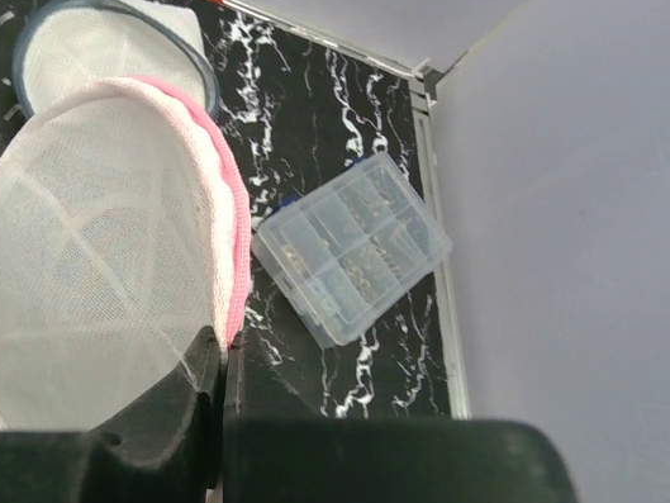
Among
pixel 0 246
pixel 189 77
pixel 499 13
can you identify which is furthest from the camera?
pixel 499 13

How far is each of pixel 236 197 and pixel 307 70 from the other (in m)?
0.57

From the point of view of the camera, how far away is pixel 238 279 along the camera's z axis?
0.13 meters

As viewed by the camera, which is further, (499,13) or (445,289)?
(499,13)

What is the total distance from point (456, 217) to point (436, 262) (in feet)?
0.48

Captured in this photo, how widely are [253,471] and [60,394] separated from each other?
170 millimetres

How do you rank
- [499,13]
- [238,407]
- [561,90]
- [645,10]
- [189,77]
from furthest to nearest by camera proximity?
[499,13] → [561,90] → [645,10] → [189,77] → [238,407]

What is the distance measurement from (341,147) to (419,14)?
0.21 meters

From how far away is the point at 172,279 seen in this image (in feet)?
0.51

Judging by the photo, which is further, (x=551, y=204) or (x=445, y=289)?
(x=445, y=289)

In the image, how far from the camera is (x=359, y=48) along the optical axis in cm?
74.8

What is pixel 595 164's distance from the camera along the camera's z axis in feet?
1.91

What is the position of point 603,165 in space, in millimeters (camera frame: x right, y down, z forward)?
(256, -82, 575)

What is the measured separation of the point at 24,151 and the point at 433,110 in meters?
0.70

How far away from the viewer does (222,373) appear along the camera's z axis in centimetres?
10.6

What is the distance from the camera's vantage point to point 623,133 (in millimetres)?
567

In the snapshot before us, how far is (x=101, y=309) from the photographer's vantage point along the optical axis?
0.17 m

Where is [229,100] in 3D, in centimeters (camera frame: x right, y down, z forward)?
(-11.4, -16.1, 58.6)

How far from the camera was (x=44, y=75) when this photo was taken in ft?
1.40

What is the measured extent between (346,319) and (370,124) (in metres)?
0.29

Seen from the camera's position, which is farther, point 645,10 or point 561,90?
point 561,90

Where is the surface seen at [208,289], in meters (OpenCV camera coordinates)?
(-0.033, 0.010, 0.138)

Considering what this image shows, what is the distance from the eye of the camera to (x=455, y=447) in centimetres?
3.3
